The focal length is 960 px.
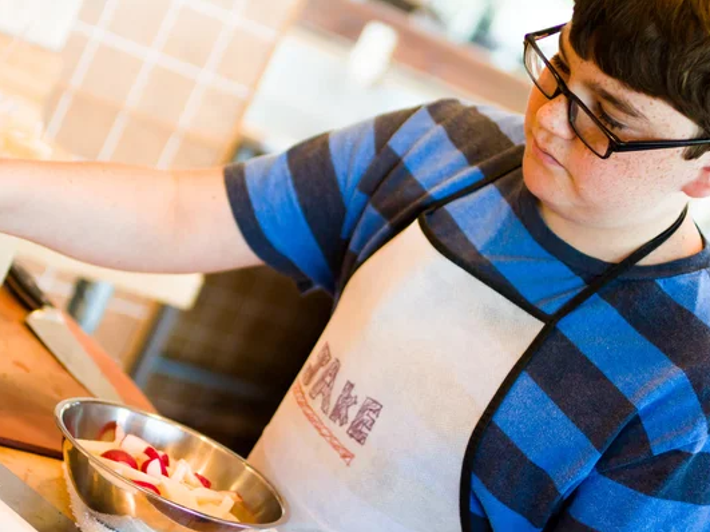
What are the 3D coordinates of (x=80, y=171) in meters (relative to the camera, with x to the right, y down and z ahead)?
(-0.30, -0.10, 1.04)

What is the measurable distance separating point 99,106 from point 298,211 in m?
1.55

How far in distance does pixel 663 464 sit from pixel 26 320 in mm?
809

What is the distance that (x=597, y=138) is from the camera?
3.01 ft

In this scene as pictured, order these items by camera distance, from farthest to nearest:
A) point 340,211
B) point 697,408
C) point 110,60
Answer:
1. point 110,60
2. point 340,211
3. point 697,408

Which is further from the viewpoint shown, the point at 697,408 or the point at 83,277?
the point at 83,277

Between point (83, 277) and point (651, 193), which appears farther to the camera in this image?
point (83, 277)

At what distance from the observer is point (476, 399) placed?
102cm

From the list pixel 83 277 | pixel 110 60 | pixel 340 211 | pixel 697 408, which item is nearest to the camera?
pixel 697 408

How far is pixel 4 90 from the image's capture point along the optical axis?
6.49 feet

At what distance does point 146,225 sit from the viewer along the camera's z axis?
1100 millimetres

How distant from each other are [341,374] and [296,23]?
6.07 ft

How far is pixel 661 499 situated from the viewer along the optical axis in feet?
3.01

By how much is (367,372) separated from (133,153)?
68.3 inches

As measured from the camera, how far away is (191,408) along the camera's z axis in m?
2.91

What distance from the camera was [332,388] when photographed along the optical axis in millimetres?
1078

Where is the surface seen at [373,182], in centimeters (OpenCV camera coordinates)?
(2, -10, 117)

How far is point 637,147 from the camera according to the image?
35.1 inches

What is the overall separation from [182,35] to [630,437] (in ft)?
6.31

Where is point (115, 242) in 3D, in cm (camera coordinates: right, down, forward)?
(-27, -3, 109)

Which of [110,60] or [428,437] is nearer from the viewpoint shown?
[428,437]

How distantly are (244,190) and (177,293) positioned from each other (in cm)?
105

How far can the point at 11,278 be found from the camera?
133cm
